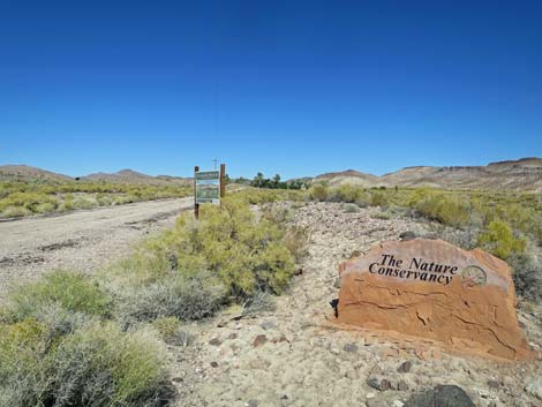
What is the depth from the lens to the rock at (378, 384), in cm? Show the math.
Edges: (366, 382), (390, 386)
Physical size across the line of sight ≈ 26.9 cm
Apparent size = √((390 − 366)² + (386 − 382)²) = 24 px
Focal length ≈ 380 px
Depth = focal length × physical size / apparent size = 380 × 26.9 / 24 = 425.9 cm
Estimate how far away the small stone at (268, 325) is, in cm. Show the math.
Edges: (260, 326), (276, 323)
Physical size across the line of sight ≈ 24.4 cm
Apparent size = √((276 − 260)² + (326 − 323)²) = 16 px
Depth = focal length × physical size / apparent size = 380 × 24.4 / 16 = 579.5 cm
